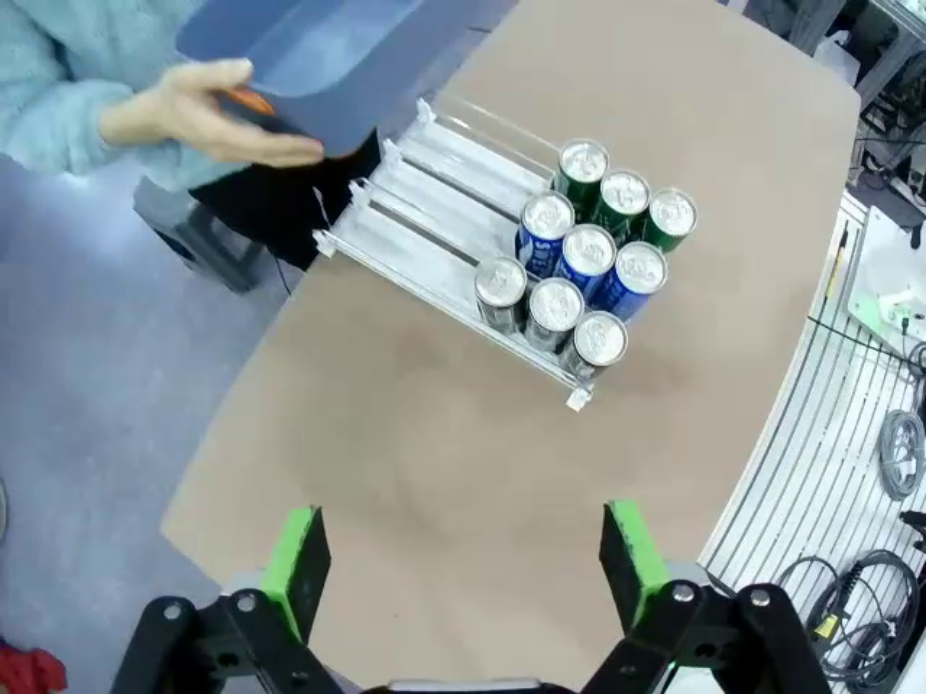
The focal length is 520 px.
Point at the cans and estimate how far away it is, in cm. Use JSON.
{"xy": [586, 268], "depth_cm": 47.5}
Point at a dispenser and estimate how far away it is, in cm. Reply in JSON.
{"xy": [434, 165], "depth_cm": 65.1}
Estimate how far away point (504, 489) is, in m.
0.582
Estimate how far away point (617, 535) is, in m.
0.128
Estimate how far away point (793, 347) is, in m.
0.592
